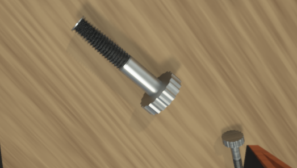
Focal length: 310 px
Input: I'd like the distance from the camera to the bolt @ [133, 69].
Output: 0.249 m.
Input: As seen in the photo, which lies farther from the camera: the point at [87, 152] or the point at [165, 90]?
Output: The point at [87, 152].
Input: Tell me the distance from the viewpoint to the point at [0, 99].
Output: 0.282 m.
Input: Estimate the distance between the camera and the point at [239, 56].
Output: 0.277 m.
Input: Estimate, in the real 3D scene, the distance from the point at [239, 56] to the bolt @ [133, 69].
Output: 0.094 m.
